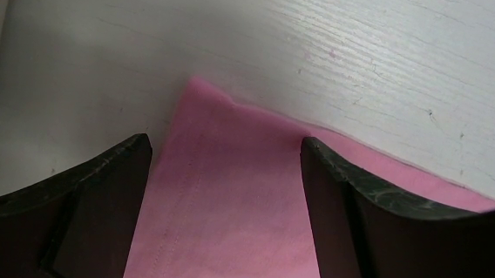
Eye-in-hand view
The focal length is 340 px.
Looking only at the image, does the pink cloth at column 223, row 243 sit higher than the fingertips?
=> No.
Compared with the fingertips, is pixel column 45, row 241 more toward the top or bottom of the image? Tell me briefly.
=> Pixel column 45, row 241 is nearer the bottom of the image than the fingertips.
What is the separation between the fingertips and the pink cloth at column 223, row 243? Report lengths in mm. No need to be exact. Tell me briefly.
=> I'd put it at 58mm.
